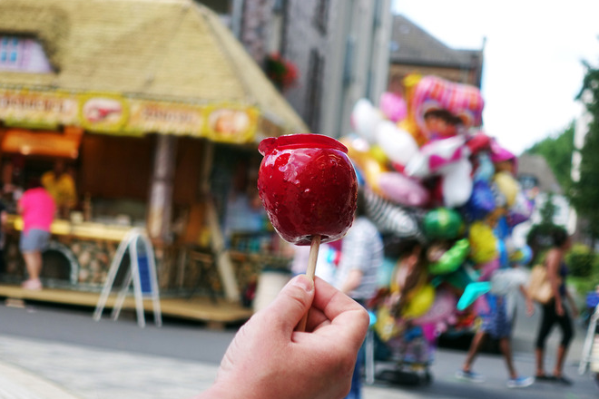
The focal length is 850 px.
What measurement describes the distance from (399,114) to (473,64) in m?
44.2

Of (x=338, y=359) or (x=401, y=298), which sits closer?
(x=338, y=359)

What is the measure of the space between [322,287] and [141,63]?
479 inches

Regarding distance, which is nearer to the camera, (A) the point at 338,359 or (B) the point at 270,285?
(A) the point at 338,359

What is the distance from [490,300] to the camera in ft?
30.7

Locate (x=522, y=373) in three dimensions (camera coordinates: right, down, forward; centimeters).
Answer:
(291, 227, 1111)

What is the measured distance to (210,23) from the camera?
13.8 metres

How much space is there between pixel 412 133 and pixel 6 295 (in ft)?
24.9

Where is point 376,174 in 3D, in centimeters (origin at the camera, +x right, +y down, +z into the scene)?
(69, -23, 774)

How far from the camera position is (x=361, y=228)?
5.91 meters

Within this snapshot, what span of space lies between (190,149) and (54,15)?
10.3 ft

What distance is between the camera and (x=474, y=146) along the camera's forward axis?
7942mm

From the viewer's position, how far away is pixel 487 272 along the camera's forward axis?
7.83 metres

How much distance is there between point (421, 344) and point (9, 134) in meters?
10.1

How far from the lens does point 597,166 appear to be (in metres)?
23.0

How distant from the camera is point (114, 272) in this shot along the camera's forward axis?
1161 centimetres

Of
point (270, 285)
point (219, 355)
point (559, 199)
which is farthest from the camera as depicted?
point (559, 199)

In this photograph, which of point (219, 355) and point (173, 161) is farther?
point (173, 161)

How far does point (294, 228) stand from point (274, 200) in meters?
0.06

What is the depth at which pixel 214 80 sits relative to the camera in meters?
12.6

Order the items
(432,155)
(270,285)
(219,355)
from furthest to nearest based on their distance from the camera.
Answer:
1. (270,285)
2. (219,355)
3. (432,155)

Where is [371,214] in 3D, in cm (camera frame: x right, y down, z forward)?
(64, 13, 760)

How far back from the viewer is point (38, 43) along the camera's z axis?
13.1 meters
